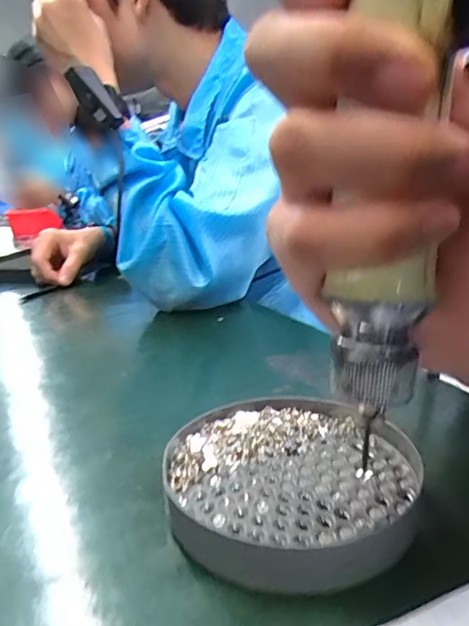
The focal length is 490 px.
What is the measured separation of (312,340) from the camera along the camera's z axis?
0.42m

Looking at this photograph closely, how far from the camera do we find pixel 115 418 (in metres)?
0.32

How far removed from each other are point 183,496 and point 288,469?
51 millimetres

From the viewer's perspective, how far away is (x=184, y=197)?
0.52 m

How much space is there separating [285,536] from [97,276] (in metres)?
0.79

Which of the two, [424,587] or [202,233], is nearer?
[424,587]

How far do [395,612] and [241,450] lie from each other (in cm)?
9.9

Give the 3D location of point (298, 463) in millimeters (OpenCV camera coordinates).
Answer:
(31, 73, 236)

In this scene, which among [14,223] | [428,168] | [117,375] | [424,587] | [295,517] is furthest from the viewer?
[14,223]

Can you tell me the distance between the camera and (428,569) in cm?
18.2

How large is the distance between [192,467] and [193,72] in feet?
2.73

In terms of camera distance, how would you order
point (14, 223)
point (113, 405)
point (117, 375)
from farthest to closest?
point (14, 223) → point (117, 375) → point (113, 405)

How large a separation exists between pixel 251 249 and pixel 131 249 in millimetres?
127

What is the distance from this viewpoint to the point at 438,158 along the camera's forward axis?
0.13 meters

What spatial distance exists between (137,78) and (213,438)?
693mm

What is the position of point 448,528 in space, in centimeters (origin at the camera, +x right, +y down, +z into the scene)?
(8.9, 8.9, 20.2)

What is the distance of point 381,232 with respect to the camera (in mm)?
127

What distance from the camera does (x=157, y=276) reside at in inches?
20.61

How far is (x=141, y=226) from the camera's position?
51.5 cm

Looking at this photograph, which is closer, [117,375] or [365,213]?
[365,213]

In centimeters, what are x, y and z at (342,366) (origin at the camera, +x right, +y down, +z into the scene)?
(3.4, 1.7, 15.3)

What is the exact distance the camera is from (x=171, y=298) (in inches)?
21.00

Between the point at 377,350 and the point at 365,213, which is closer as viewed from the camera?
the point at 365,213
